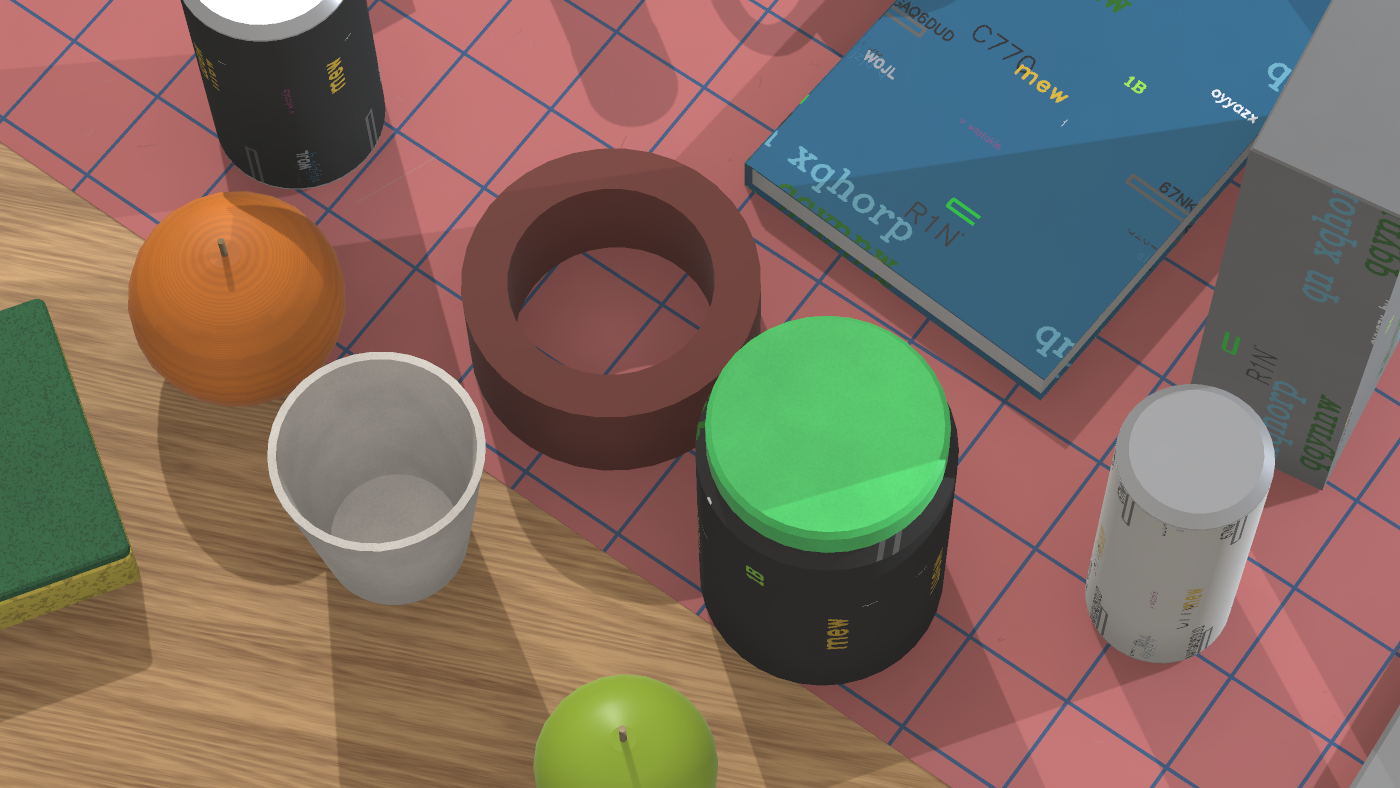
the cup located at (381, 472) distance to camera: 1.38 m
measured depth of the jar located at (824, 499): 1.23 m
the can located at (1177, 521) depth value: 1.23 m
